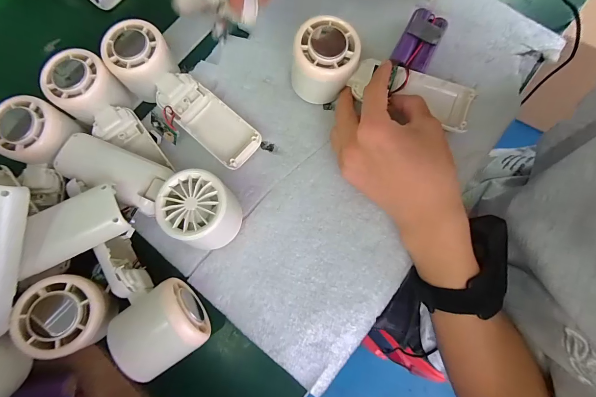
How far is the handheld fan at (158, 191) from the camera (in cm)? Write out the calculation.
Edge pixels: (65, 143), (239, 230)
True size ≈ 16.3 cm
Size in the image = √((239 - 65)² + (230 - 143)²) = 195 px
Focal length ≈ 310 px
Distance from the camera = focal length · true size / size in the image = 310 · 16.3 / 195 = 25.9 cm
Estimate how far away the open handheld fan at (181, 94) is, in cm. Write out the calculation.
Edge pixels: (111, 27), (246, 161)
True size ≈ 18.3 cm
Size in the image = √((246 - 111)² + (161 - 27)²) = 190 px
Distance from the camera = focal length · true size / size in the image = 310 · 18.3 / 190 = 29.9 cm
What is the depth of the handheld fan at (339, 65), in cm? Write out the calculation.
Edge pixels: (292, 58), (475, 91)
True size ≈ 16.9 cm
Size in the image = √((475 - 292)² + (91 - 58)²) = 186 px
Distance from the camera = focal length · true size / size in the image = 310 · 16.9 / 186 = 28.2 cm
